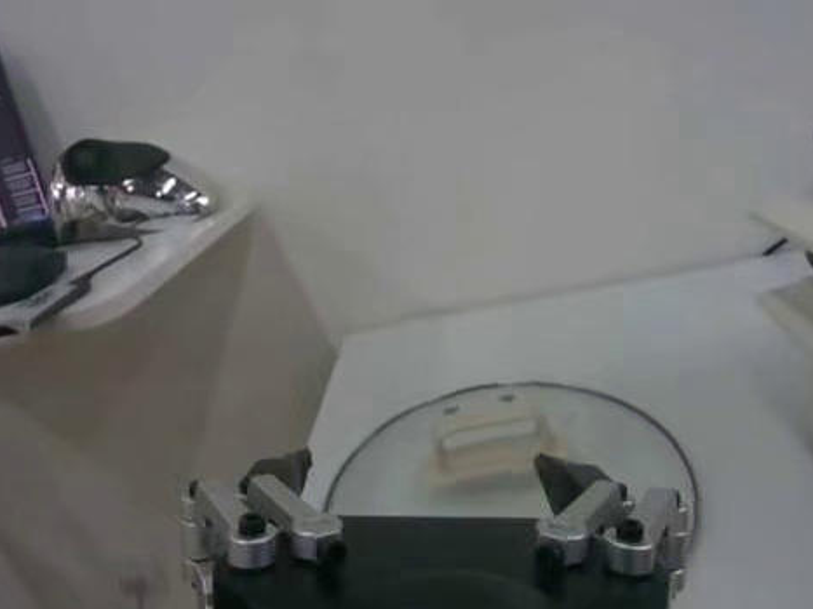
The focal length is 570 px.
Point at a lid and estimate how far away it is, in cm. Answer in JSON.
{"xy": [441, 463], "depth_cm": 43.2}
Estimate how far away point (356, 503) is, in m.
0.47
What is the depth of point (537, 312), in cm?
70.4
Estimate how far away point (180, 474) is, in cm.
93.0
